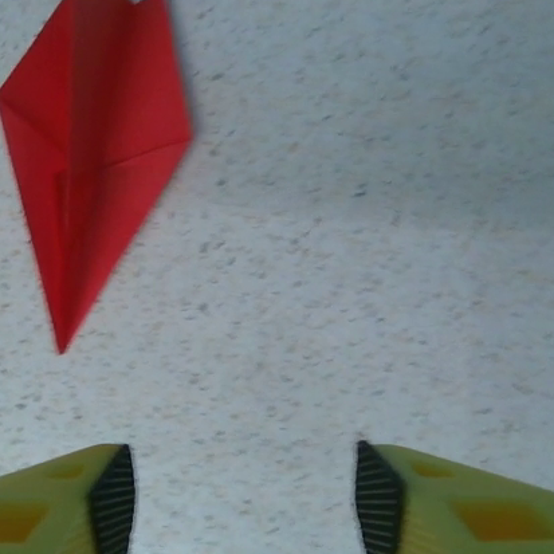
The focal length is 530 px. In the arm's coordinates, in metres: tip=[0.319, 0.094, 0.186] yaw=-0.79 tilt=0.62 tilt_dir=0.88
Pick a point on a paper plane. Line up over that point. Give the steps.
Paper plane: at (90, 137)
Where the gripper would land: (270, 398)
Offset right in the picture ≈ -0.088 m
Offset up in the picture ≈ 0.133 m
Picture right, in the arm's axes = (cos(yaw), sin(yaw)) = (cos(-0.79), sin(-0.79)) = (0.704, -0.710)
Picture up, in the arm's axes = (-sin(yaw), cos(yaw)) = (0.710, 0.704)
Move = offset right × picture right + offset up × picture up = -0.088 × (0.704, -0.710) + 0.133 × (0.710, 0.704) = (0.032, 0.156) m
New position = tip + move = (0.319, 0.094) + (0.032, 0.156) = (0.351, 0.250) m
Distance to move = √(0.032² + 0.156²) = 0.159 m
Lined up before moving (within 0.02 m)? 0.159 ≥ 0.02, so no
